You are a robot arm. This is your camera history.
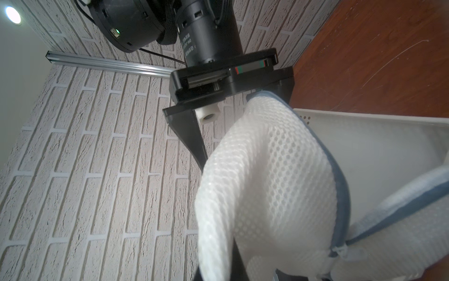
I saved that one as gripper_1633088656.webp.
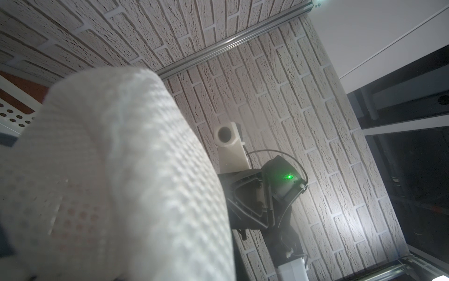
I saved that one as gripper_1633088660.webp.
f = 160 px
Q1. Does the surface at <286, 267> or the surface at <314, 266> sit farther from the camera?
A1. The surface at <314, 266> sits farther back.

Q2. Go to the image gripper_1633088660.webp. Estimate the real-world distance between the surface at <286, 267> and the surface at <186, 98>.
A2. Estimated: 59.8 centimeters.

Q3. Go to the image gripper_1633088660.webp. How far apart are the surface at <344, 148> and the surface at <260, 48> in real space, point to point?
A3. Just about 49.9 centimeters.

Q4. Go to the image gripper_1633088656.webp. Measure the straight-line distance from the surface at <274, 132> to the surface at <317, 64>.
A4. About 56.9 centimeters apart.

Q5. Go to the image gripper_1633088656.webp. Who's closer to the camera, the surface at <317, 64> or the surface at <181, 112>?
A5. I'd say the surface at <181, 112>.

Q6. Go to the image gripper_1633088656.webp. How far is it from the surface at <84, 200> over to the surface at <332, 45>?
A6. The distance is about 87.5 centimeters.

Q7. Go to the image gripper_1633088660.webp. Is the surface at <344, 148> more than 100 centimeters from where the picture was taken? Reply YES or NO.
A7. NO

